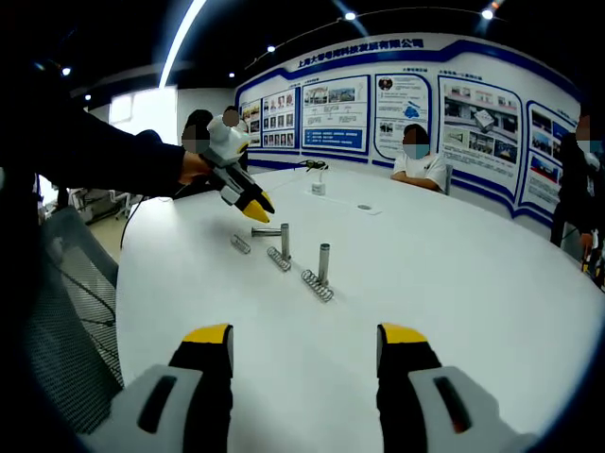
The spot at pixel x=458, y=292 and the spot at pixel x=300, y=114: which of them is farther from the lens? The spot at pixel x=300, y=114
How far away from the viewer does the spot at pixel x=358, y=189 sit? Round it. About 0.74m
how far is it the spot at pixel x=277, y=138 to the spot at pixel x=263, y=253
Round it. About 3.44m
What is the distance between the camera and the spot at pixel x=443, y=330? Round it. About 0.17m
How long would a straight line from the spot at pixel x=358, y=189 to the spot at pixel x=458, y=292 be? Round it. About 0.58m
